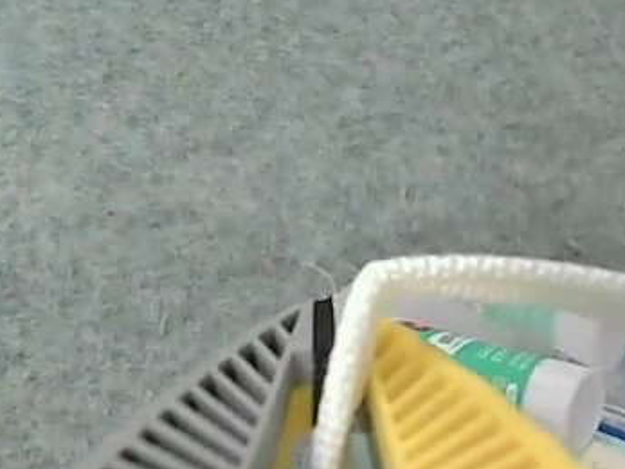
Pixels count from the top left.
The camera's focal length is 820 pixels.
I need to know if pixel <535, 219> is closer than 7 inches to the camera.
No.

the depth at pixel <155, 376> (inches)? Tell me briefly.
About 13.9 inches from the camera.

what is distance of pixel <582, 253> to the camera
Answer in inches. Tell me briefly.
Pixel <582, 253> sits about 15.7 inches away.

